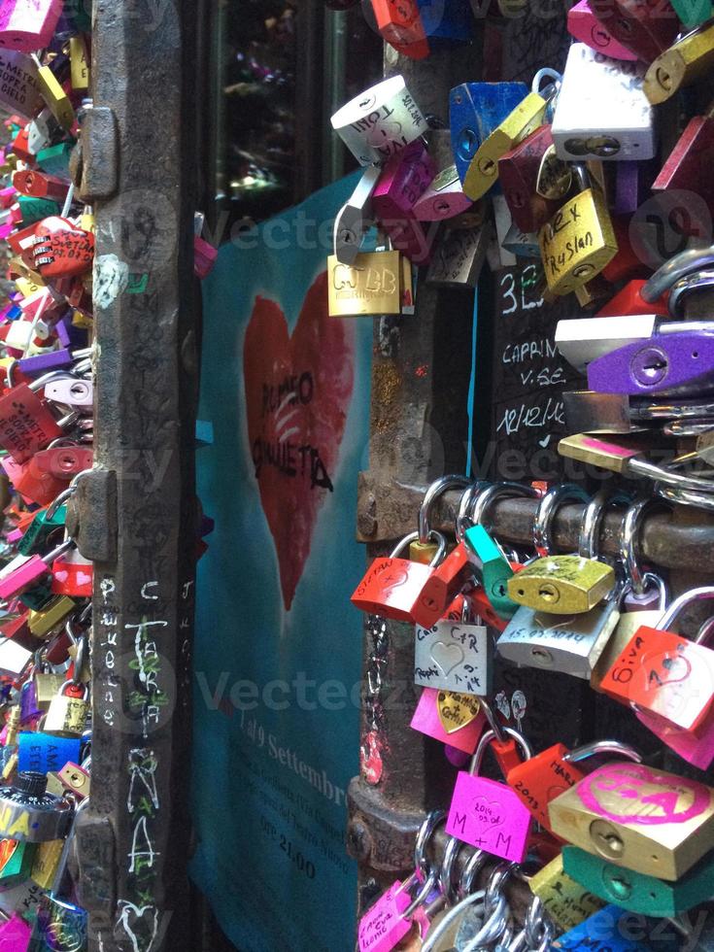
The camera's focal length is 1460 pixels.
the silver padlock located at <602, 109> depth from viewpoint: 66 cm.
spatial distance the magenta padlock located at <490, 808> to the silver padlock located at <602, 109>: 36 cm.
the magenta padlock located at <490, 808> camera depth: 77 cm.
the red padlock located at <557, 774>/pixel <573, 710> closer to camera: The red padlock located at <557, 774>.
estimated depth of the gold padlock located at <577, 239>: 69 cm.
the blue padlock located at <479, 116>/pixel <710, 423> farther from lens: The blue padlock located at <479, 116>.
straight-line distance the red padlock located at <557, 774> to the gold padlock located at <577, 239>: 26 cm.
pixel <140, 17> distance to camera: 105 cm.
